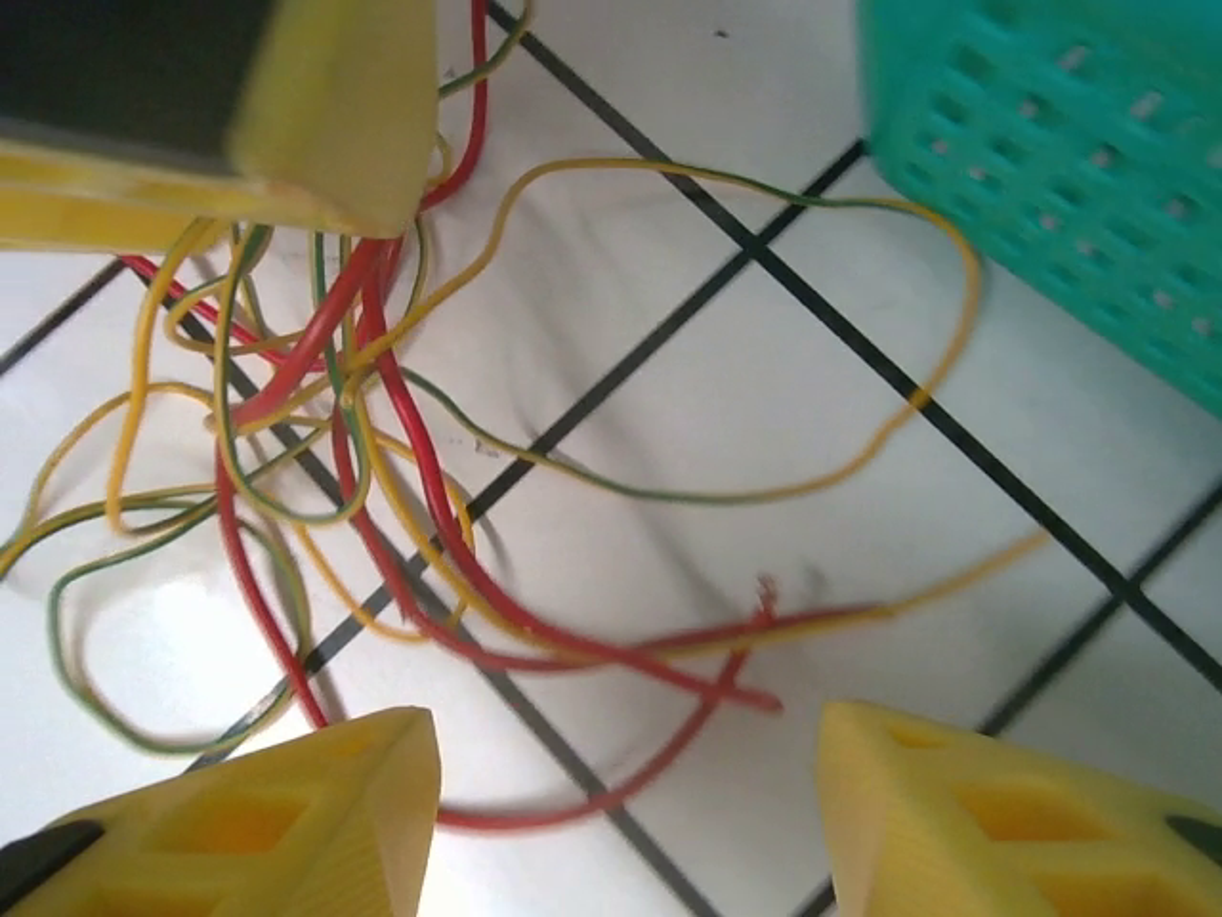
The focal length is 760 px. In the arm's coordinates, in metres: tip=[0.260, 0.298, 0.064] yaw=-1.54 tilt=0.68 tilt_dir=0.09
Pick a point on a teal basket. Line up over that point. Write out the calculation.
Teal basket: pixel (1051, 123)
Where the gripper would land: (640, 703)
Gap right in the picture ≈ 0.057 m
Gap up in the picture ≈ 0.076 m
Picture right, in the arm's axes = (cos(yaw), sin(yaw)) = (cos(-1.54), sin(-1.54)) = (0.031, -1.000)
Picture up, in the arm's axes = (-sin(yaw), cos(yaw)) = (1.000, 0.031)
Move = gap right × picture right + gap up × picture up = 0.057 × (0.031, -1.000) + 0.076 × (1.000, 0.031) = (0.078, -0.055) m
New position = tip + move = (0.260, 0.298) + (0.078, -0.055) = (0.338, 0.243) m
Distance to move = √(0.078² + (-0.055)²) = 0.095 m
Lined up already (within 0.02 m)? 0.095 ≥ 0.02, so no
